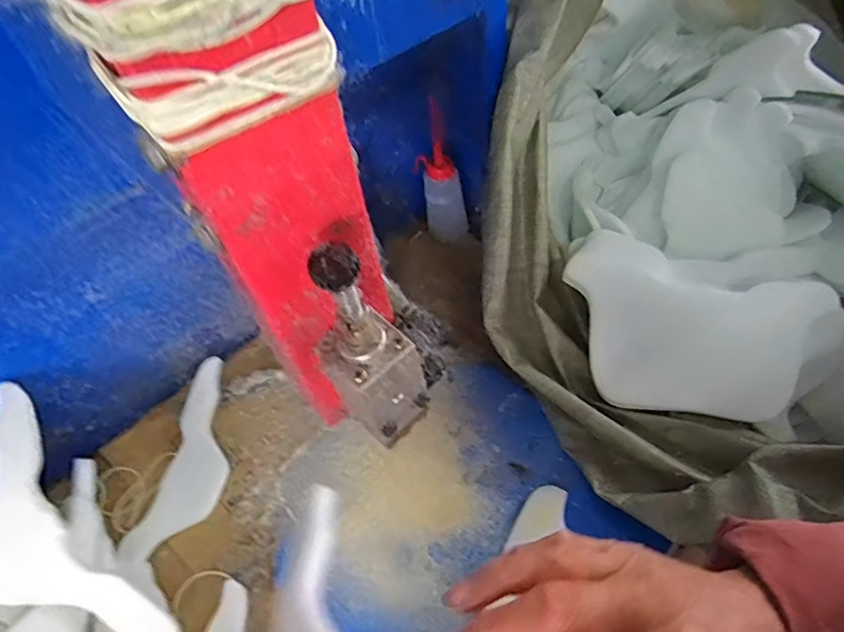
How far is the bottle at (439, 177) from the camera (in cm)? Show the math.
Edges: (430, 94), (458, 241)
Physical size ≈ 18.3 cm
Apparent size = √((458 − 430)² + (241 − 94)²) = 150 px
Focal length ≈ 550 px
Depth = focal length × physical size ÷ apparent size = 550 × 18.3 ÷ 150 = 67.1 cm
